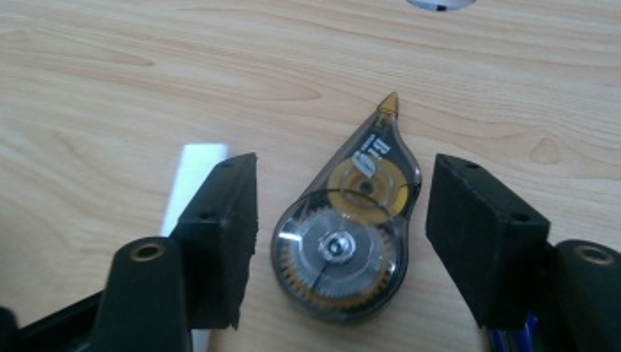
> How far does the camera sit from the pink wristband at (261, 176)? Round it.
not visible
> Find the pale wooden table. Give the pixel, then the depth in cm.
(64, 62), 22 cm
